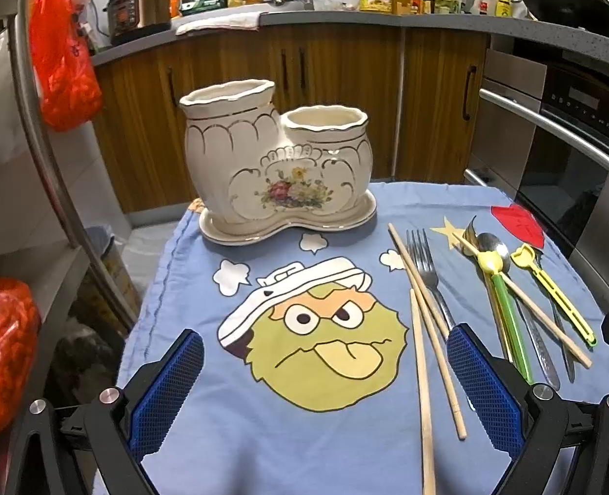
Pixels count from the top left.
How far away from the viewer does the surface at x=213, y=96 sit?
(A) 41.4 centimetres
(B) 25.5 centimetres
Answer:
B
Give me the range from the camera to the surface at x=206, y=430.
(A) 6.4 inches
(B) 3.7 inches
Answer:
A
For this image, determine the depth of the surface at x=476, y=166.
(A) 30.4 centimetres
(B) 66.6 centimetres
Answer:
B
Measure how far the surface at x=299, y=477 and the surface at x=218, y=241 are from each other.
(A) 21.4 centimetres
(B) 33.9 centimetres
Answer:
A
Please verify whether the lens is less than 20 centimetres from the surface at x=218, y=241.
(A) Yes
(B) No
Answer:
B
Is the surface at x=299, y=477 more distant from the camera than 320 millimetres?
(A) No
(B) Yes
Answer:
A
